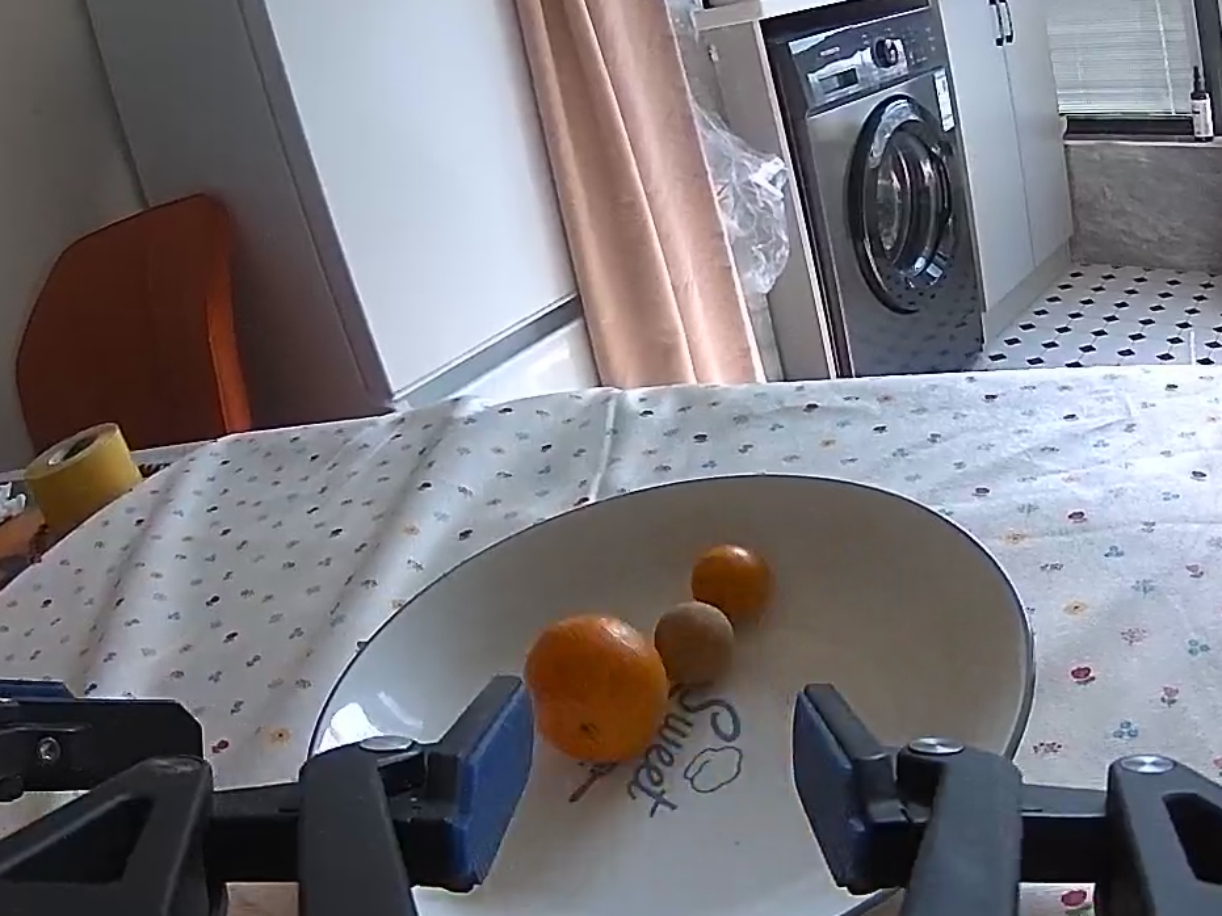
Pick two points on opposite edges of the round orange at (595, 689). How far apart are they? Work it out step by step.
True size: about 4.3 cm
Opposite edges: (595, 614), (595, 761)
Size in pixels = 761 - 614 = 147 px
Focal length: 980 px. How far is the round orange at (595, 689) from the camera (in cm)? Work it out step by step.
Depth = focal length * true size / size in pixels = 980 * 4.3 / 147 = 28.7 cm
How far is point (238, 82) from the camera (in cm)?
102.4
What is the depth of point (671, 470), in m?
0.46
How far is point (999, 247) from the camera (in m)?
2.23
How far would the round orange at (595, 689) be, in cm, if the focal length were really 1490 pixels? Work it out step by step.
Depth = focal length * true size / size in pixels = 1490 * 4.3 / 147 = 43.6 cm
